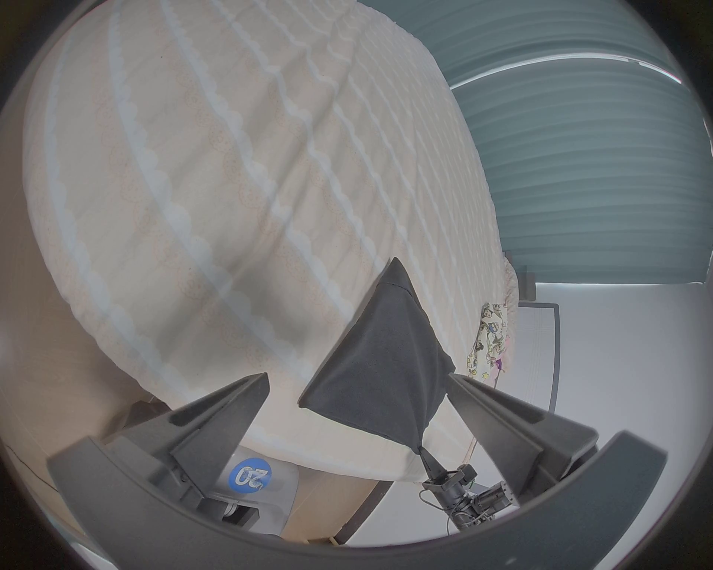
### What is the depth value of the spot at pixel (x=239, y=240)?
It's 131 mm away.

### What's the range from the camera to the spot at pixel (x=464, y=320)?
Approximately 503 mm.

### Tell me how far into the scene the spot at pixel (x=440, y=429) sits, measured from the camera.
Around 440 mm.

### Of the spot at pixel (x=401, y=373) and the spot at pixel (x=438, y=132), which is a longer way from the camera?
The farther one is the spot at pixel (x=438, y=132).

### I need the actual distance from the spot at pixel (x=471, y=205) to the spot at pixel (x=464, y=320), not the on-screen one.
Close to 406 mm.

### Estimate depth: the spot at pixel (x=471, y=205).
It's about 591 mm away.

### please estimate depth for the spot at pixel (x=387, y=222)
Close to 256 mm.

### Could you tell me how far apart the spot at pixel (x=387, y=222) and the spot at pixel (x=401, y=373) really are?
Best guess: 207 mm.

